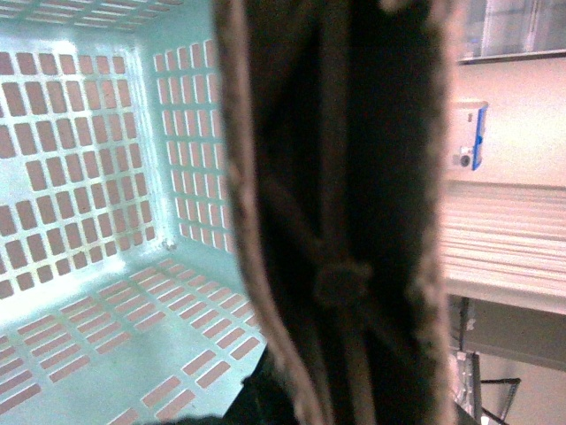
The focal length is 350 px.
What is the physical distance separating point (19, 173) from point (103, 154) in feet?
0.195

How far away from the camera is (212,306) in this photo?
277mm

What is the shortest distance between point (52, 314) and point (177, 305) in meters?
0.095

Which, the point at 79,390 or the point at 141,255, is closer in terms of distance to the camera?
the point at 79,390

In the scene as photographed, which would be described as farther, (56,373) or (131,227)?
(131,227)

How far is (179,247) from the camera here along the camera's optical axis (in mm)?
333

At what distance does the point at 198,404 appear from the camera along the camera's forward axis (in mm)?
206

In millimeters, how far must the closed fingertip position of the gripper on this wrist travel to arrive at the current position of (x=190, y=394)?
156

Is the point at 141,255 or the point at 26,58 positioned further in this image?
the point at 141,255

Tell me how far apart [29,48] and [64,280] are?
0.565 ft

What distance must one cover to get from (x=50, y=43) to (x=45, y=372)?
0.221 metres

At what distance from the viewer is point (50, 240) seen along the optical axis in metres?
0.272

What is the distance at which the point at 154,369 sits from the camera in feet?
0.745

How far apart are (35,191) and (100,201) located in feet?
0.153

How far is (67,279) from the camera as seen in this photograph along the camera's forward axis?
0.941 ft

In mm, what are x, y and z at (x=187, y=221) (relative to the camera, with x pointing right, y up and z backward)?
(-85, -4, -315)

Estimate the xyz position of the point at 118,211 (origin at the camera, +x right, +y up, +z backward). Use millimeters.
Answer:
(-143, 5, -306)

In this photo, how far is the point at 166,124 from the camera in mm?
290

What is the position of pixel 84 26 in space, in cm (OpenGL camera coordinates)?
(-14.2, 13.7, -25.1)

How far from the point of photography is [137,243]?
1.065 ft

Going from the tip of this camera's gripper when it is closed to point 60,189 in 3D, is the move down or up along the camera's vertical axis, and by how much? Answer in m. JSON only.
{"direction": "up", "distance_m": 0.039}

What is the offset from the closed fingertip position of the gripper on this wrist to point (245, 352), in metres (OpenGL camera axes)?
(-0.035, -0.072, -0.134)

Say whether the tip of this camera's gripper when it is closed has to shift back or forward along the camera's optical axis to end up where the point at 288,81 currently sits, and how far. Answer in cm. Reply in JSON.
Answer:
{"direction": "back", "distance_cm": 3.8}

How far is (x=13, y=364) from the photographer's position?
0.753 ft

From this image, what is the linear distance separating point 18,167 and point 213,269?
16.3 centimetres
